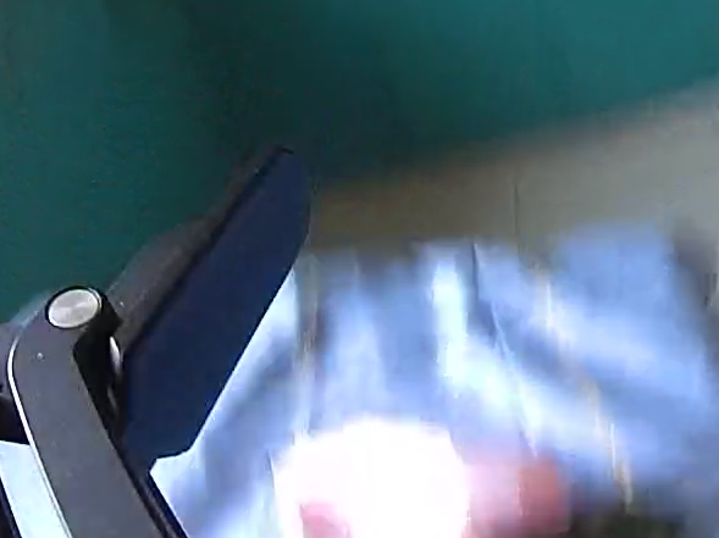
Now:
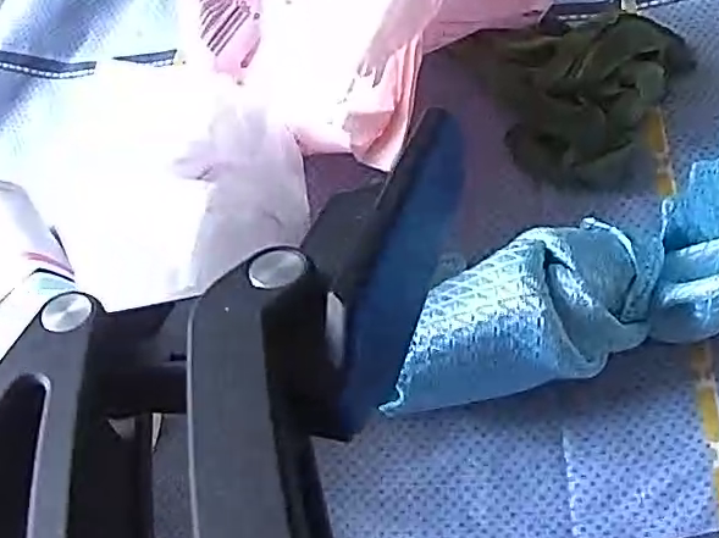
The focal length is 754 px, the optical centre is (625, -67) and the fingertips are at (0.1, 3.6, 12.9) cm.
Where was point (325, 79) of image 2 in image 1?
out of view
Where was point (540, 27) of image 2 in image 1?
[568, 535]
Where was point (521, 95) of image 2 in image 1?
out of view
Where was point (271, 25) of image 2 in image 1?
out of view
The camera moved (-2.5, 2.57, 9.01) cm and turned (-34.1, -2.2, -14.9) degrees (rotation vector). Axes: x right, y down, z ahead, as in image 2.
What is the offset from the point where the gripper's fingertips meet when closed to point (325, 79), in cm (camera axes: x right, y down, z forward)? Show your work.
Same point in image 1: out of view, so can't triangulate
Depth ≈ 17.0 cm
Right of the camera ≈ -7.3 cm
Down from the camera ≈ 3.6 cm
From the fingertips = (right, down, depth) − fingertips = (-7.3, 3.6, 17.0) − (0.1, 3.6, 12.9) = (-7.4, 0.0, 4.1) cm
Between the fingers? no
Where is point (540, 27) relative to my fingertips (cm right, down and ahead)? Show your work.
Same point in image 1: (568, 535)
Lens distortion: too large to triangulate
Depth ≈ 21.5 cm
Right of the camera = (x − centre x) × depth ÷ focal length = (540 − 625) × 21.5 ÷ 754 = -2.4 cm
Down from the camera = (y − centre y) × depth ÷ focal length = (27 − (-67)) × 21.5 ÷ 754 = 2.7 cm
From the fingertips = (right, down, depth) − fingertips = (-2.4, 2.7, 21.5) − (0.1, 3.6, 12.9) = (-2.5, -0.9, 8.6) cm
Between the fingers? no
